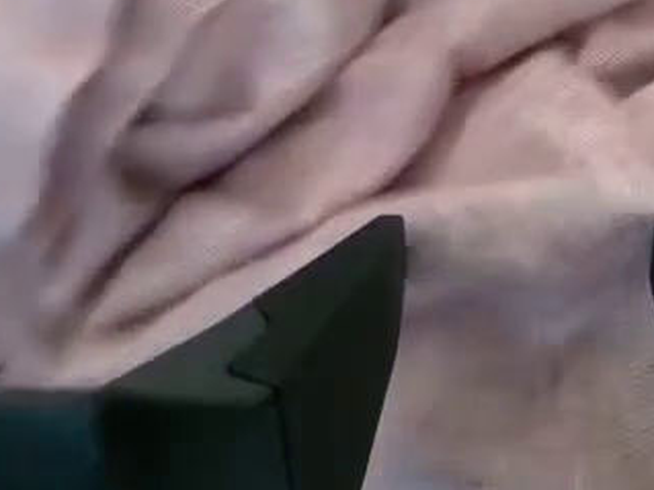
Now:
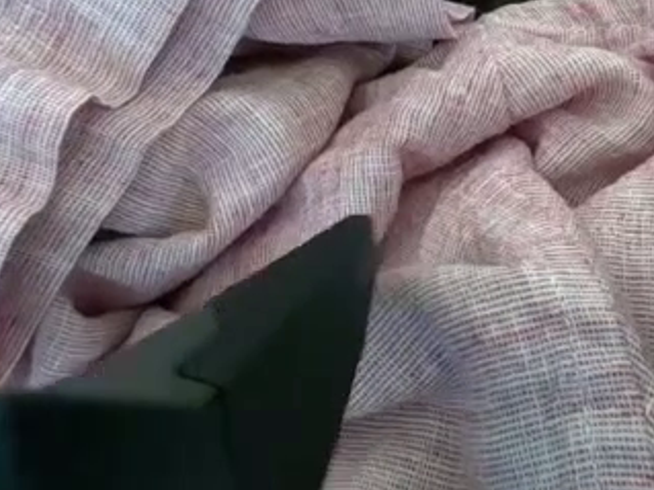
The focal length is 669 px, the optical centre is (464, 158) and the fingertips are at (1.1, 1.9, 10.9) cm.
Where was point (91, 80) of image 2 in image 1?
out of view
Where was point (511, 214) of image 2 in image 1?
[555, 115]
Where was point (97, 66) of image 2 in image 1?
out of view
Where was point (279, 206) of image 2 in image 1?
[320, 101]
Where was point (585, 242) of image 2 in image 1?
[627, 141]
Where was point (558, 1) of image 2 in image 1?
out of view
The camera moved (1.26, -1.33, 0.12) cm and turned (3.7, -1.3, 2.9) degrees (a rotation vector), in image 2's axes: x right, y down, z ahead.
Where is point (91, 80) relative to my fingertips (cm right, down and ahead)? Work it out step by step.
Same point in image 1: out of view, so can't triangulate
Depth: about 14.1 cm
Right of the camera = (x - centre x) * depth / focal length = (91 - 464) * 14.1 / 669 = -7.9 cm
Down from the camera = (y - centre y) * depth / focal length = (80 - 158) * 14.1 / 669 = -1.6 cm
Offset = (right, down, depth) - fingertips = (-7.9, -1.6, 14.1) - (1.1, 1.9, 10.9) = (-9.0, -3.5, 3.2) cm
Would closing now pinch that exact spot? no
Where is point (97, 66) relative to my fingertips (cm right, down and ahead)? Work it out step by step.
Same point in image 1: out of view, so can't triangulate
Depth: about 14.1 cm
Right of the camera = (x - centre x) * depth / focal length = (97 - 464) * 14.1 / 669 = -7.7 cm
Down from the camera = (y - centre y) * depth / focal length = (66 - 158) * 14.1 / 669 = -1.9 cm
Offset = (right, down, depth) - fingertips = (-7.7, -1.9, 14.1) - (1.1, 1.9, 10.9) = (-8.8, -3.8, 3.2) cm
Would closing now pinch that exact spot? no
